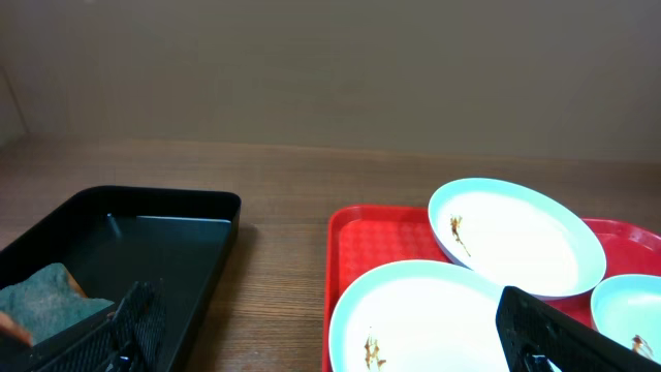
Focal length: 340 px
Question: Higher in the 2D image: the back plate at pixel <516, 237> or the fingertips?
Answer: The back plate at pixel <516, 237>.

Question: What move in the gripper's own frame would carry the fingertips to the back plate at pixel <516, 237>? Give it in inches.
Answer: Right by 8.8 inches, down by 6.2 inches, forward by 10.3 inches.

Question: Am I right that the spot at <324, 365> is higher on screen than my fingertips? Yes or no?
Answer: No.

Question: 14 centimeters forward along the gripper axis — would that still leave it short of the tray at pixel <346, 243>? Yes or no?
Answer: Yes.

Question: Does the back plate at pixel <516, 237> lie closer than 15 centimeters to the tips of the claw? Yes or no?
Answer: No.

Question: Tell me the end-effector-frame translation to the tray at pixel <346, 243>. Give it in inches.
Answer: Right by 0.7 inches, down by 6.0 inches, forward by 9.6 inches.

